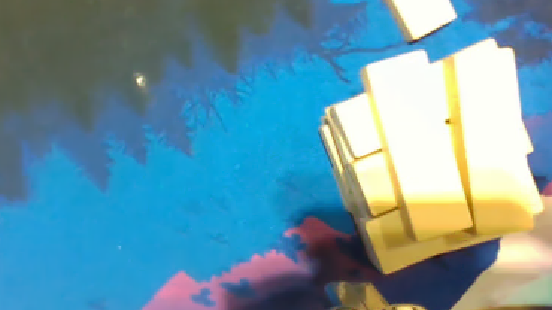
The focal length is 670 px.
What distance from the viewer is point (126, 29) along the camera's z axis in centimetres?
35.1

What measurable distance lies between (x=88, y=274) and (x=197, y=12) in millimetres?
150

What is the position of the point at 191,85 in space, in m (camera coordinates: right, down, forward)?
(-0.045, -0.037, 0.355)

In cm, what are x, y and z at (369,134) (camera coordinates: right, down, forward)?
(3.9, -0.9, 28.9)

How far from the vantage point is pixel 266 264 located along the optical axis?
0.361 m

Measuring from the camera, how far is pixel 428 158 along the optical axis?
0.917 feet

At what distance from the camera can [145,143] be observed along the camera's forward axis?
0.354 meters

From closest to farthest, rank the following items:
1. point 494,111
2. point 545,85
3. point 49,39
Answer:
point 494,111, point 49,39, point 545,85

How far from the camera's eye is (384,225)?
29.5cm

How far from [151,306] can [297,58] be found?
153mm

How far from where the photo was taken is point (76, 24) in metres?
0.348

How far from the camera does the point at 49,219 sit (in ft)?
1.149

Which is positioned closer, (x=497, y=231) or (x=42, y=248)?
(x=497, y=231)

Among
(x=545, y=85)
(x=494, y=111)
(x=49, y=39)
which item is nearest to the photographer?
(x=494, y=111)

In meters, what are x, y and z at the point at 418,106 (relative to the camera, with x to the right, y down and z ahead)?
(0.058, -0.020, 0.277)

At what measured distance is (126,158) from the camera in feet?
1.159

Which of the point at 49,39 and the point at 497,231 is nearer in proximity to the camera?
the point at 497,231

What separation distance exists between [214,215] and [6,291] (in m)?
0.116

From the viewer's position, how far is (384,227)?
0.295m

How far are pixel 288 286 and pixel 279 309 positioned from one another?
0.042ft

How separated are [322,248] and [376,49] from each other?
0.361 feet

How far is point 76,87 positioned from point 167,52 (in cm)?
5.1
